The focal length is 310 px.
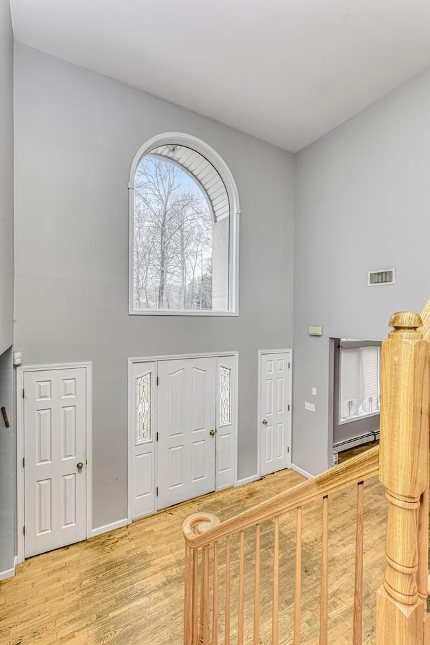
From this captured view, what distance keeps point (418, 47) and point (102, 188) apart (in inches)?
140

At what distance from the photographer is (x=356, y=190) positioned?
4.04 meters

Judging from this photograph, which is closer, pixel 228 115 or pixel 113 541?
pixel 113 541

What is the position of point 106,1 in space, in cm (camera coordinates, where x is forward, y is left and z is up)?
(266, 95, 280)

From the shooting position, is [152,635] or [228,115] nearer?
[152,635]

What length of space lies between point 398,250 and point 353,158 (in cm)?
145

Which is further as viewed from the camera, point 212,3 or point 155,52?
point 155,52

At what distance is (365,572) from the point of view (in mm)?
2846

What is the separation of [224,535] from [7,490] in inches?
103

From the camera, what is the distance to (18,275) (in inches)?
119

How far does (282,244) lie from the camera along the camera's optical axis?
4906 millimetres

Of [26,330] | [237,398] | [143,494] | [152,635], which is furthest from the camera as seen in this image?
[237,398]

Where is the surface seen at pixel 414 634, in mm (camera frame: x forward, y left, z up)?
(645, -421, -660)

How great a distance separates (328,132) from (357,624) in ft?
17.1

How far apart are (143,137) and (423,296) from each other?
12.2 ft

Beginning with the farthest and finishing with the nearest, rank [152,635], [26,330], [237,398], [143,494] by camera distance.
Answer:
1. [237,398]
2. [143,494]
3. [26,330]
4. [152,635]

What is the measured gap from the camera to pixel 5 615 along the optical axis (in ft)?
8.36

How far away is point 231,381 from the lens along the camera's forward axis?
14.5 ft

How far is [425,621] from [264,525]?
134 inches

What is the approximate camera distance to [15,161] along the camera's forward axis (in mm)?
3012

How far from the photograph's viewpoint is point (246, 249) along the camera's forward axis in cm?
452

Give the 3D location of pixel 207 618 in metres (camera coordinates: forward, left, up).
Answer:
(1.60, 0.04, -1.56)

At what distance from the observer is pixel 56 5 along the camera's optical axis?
2709mm
